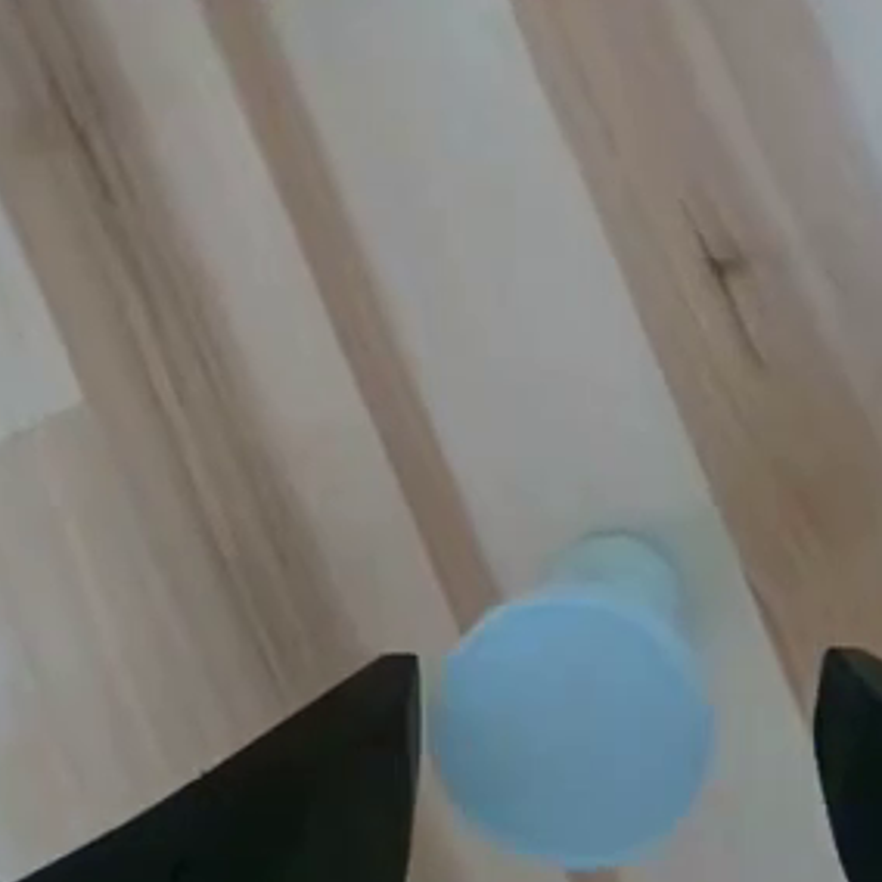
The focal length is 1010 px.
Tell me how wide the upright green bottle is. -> 27 millimeters
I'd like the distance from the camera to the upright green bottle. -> 95 millimeters
